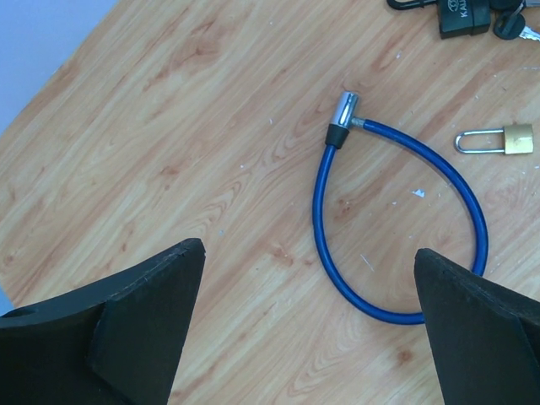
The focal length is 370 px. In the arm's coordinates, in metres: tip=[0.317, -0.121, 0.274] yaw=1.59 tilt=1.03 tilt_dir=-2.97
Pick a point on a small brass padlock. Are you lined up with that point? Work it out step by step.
Small brass padlock: pixel (517, 134)
Where the gripper would land if lowered straight down: (365, 256)
Offset right in the image ≈ 0.154 m
Offset up in the image ≈ 0.125 m
Image right, in the arm's axes = (cos(yaw), sin(yaw)) = (cos(1.59), sin(1.59)) = (-0.019, 1.000)
Image up, in the arm's axes = (-sin(yaw), cos(yaw)) = (-1.000, -0.019)
Move = offset right × image right + offset up × image up = 0.154 × (-0.019, 1.000) + 0.125 × (-1.000, -0.019) = (-0.128, 0.152) m
Target = tip + move = (0.317, -0.121) + (-0.128, 0.152) = (0.189, 0.031) m
Distance to move = √((-0.128)² + 0.152²) = 0.199 m
Lined up (within 0.02 m)? 0.199 ≥ 0.02, so no
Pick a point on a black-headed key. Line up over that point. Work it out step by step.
Black-headed key: pixel (510, 24)
Where the gripper would land if lowered straight down: (365, 256)
Offset right in the image ≈ 0.153 m
Offset up in the image ≈ 0.243 m
Image right, in the arm's axes = (cos(yaw), sin(yaw)) = (cos(1.59), sin(1.59)) = (-0.019, 1.000)
Image up, in the arm's axes = (-sin(yaw), cos(yaw)) = (-1.000, -0.019)
Move = offset right × image right + offset up × image up = 0.153 × (-0.019, 1.000) + 0.243 × (-1.000, -0.019) = (-0.246, 0.148) m
Target = tip + move = (0.317, -0.121) + (-0.246, 0.148) = (0.071, 0.027) m
Distance to move = √((-0.246)² + 0.148²) = 0.287 m
Already lined up (within 0.02 m)? 0.287 ≥ 0.02, so no
